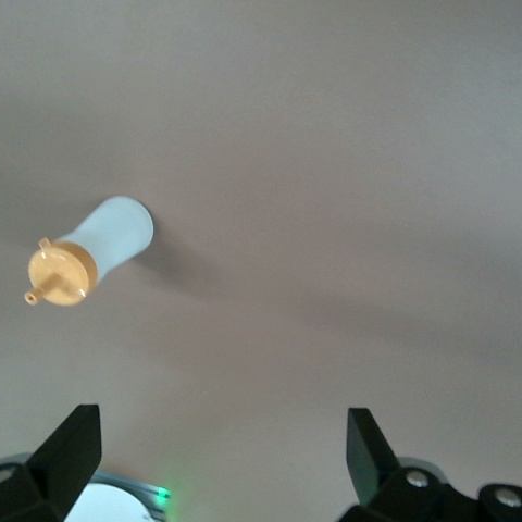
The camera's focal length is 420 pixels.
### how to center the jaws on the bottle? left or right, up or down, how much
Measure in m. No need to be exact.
0.14 left, 0.04 up

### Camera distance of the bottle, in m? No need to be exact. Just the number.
0.35

